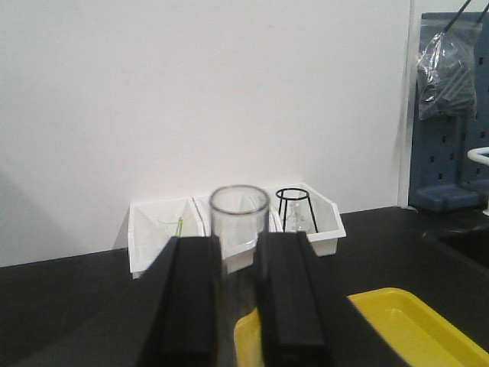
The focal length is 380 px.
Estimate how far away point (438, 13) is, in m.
1.009
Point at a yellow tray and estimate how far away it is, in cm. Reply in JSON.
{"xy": [422, 336], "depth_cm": 61.3}
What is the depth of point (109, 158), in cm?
90.0
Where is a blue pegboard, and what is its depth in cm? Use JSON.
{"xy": [447, 181], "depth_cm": 115.1}
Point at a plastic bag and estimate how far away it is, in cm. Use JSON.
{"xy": [445, 57], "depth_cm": 100.5}
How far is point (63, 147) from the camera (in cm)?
86.8
